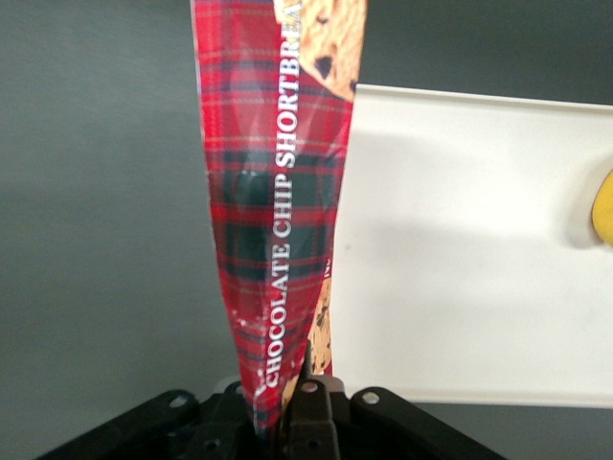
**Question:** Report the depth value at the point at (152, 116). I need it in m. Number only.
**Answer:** 0.295

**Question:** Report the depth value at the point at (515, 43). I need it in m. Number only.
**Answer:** 0.294

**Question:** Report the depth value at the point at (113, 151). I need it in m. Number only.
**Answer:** 0.299

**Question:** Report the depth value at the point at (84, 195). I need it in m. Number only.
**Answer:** 0.305

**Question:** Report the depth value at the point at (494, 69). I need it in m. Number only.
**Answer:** 0.298

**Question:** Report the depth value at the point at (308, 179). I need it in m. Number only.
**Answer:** 0.089

